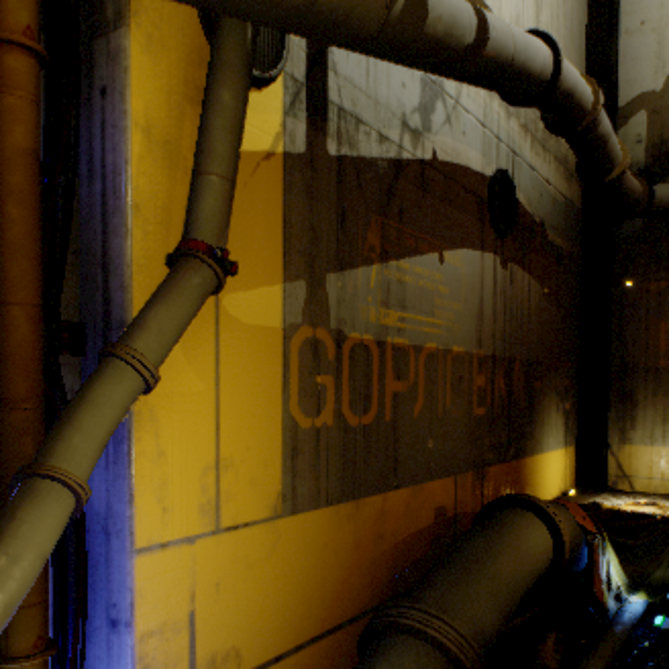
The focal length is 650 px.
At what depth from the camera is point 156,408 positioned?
3.84 metres

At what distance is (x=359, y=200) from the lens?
18.9ft

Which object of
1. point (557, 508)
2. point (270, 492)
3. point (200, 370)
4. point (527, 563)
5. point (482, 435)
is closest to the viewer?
point (200, 370)

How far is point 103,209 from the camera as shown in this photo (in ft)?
12.9

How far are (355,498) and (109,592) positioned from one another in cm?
235

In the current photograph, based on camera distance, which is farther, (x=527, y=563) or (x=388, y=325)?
(x=388, y=325)

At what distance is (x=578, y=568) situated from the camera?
765 cm

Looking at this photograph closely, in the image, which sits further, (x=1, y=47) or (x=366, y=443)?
(x=366, y=443)

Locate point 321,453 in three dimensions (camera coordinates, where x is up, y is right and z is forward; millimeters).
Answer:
(-976, -99, 5130)

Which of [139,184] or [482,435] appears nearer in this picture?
[139,184]

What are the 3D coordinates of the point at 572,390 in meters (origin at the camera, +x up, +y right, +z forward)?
(-1.01, 4.09, 11.05)

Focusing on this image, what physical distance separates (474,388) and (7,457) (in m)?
5.51

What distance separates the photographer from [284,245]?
4891mm

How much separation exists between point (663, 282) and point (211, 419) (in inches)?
366

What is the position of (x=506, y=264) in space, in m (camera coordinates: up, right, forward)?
(0.85, 2.25, 8.59)

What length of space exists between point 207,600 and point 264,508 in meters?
0.76

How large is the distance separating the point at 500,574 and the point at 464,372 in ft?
9.26

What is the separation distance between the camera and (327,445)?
520 centimetres

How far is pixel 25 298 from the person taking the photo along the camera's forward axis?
3.29 meters

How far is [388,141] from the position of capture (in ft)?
20.3

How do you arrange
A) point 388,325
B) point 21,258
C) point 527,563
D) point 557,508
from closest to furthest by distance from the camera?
point 21,258 < point 527,563 < point 388,325 < point 557,508

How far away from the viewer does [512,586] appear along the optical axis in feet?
16.6

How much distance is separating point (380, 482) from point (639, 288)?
24.3 ft
